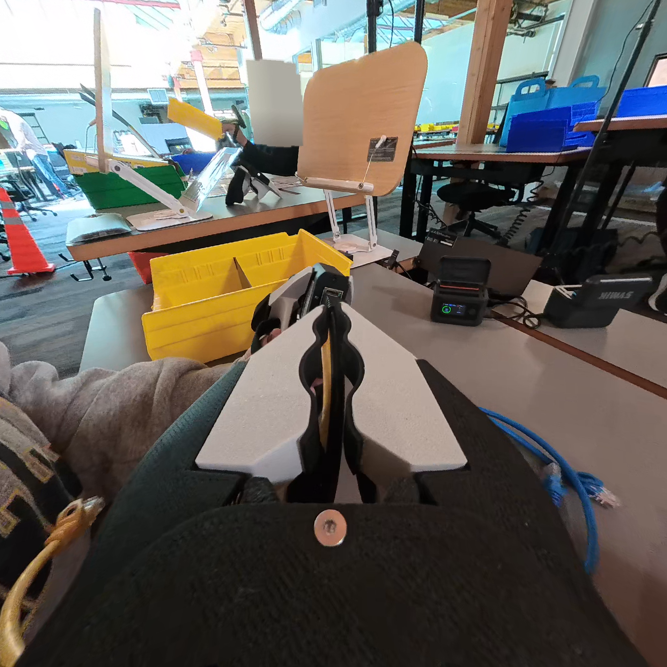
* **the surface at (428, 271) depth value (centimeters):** 66.3
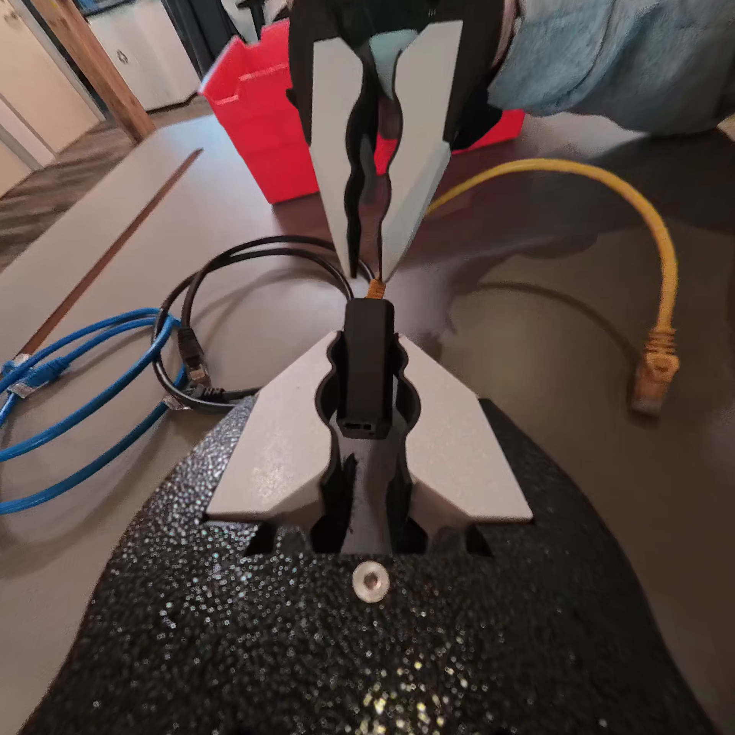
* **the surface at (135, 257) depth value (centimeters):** 33.8
